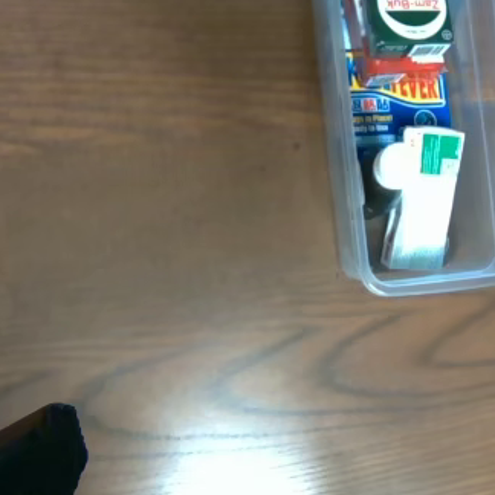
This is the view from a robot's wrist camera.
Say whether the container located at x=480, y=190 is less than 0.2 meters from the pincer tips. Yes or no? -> No.
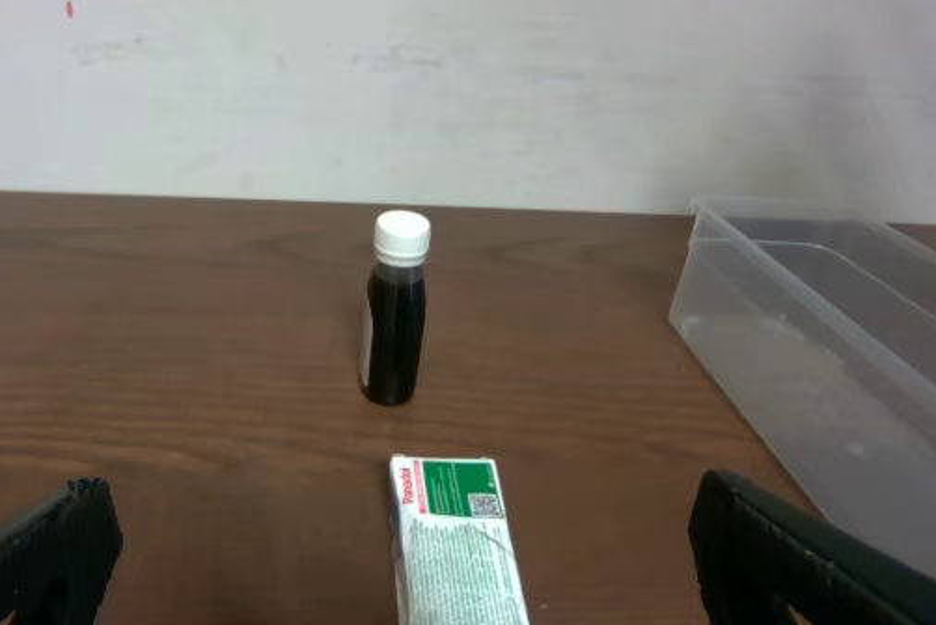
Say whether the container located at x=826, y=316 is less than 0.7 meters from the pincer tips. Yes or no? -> Yes.
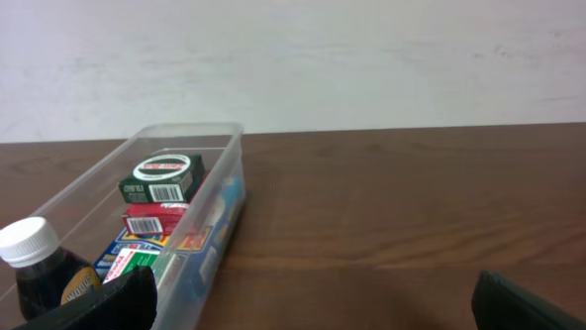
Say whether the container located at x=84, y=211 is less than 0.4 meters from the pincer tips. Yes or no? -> Yes.
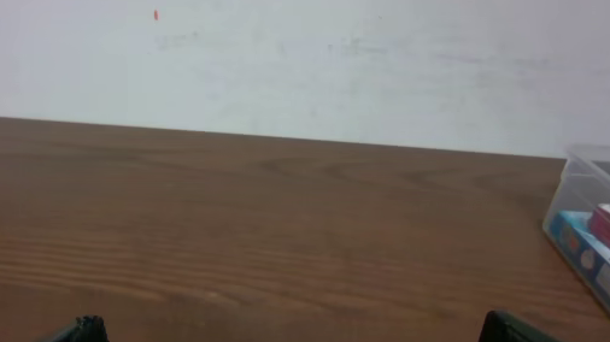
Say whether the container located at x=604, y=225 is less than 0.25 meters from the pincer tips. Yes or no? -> No.
